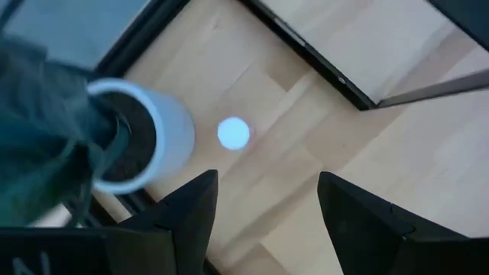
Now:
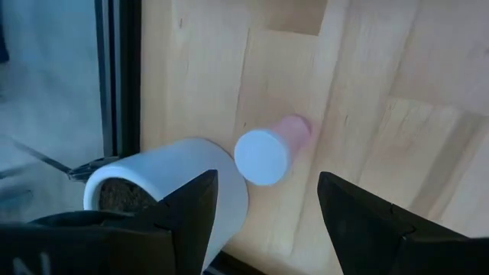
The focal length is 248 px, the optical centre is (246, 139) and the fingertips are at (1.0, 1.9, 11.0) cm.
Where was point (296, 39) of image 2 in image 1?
[275, 87]
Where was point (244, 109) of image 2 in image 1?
[223, 101]
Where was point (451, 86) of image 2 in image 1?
[325, 152]
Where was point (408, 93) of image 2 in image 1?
[308, 145]
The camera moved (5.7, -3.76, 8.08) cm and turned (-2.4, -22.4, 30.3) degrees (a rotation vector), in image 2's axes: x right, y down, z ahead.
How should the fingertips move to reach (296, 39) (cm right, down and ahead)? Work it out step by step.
Same point in image 1: (275, 87)
Lens distortion: small
Corrected for the turn = (275, 87) rotated by (2.4, 22.4, -30.3) degrees = (340, 35)
Disparity in x = 340 - 296 = 44 px
Pixels from centre = 340 - 246 = 94 px
Depth = (focal length * move right - pixels from centre * move ahead) / disparity = (248 * 5.7 - 94 * 8.08) / 44 = (1413.6 - 759.52) / 44 = 654.08 / 44 = 14.9 cm
Right of the camera = (x - centre x) * depth / focal length = (296 - 246) * 14.9 / 248 = 3.0 cm
Down from the camera = (y - centre y) * depth / focal length = (39 - 139) * 14.9 / 248 = -6.0 cm
From the fingertips = (right, down, depth) - fingertips = (3.0, -6.0, 14.9) - (1.0, 1.9, 11.0) = (2.0, -7.9, 3.9) cm
Between the fingers? no
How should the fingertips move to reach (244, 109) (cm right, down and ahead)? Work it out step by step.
Same point in image 1: (223, 101)
Lens distortion: small
Corrected for the turn = (223, 101) rotated by (2.4, 22.4, -30.3) degrees = (298, 81)
Disparity in x = 298 - 244 = 54 px
Pixels from centre = 298 - 246 = 52 px
Depth = (focal length * move right - pixels from centre * move ahead) / disparity = (248 * 5.7 - 52 * 8.08) / 54 = (1413.6 - 420.16) / 54 = 993.44 / 54 = 18.4 cm
Right of the camera = (x - centre x) * depth / focal length = (244 - 246) * 18.4 / 248 = -0.1 cm
Down from the camera = (y - centre y) * depth / focal length = (109 - 139) * 18.4 / 248 = -2.2 cm
From the fingertips = (right, down, depth) - fingertips = (-0.1, -2.2, 18.4) - (1.0, 1.9, 11.0) = (-1.1, -4.1, 7.4) cm
Between the fingers? no
